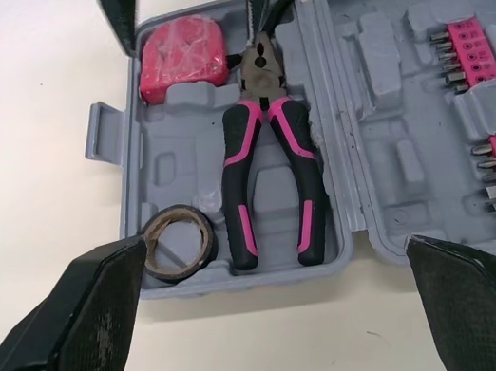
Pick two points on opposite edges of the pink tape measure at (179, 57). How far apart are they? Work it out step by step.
Real span ≈ 5.8 cm
Edges: (141, 69), (224, 44)
Span in pixels = √((224 - 141)² + (69 - 44)²) = 87 px
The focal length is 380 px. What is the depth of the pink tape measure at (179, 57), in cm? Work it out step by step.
Depth = focal length × real span / span in pixels = 380 × 5.8 / 87 = 25.3 cm
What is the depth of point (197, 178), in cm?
21.7
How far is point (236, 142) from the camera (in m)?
0.21
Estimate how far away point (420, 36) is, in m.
0.22
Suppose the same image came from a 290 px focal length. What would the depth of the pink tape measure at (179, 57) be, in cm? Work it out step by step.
Depth = focal length × real span / span in pixels = 290 × 5.8 / 87 = 19.3 cm
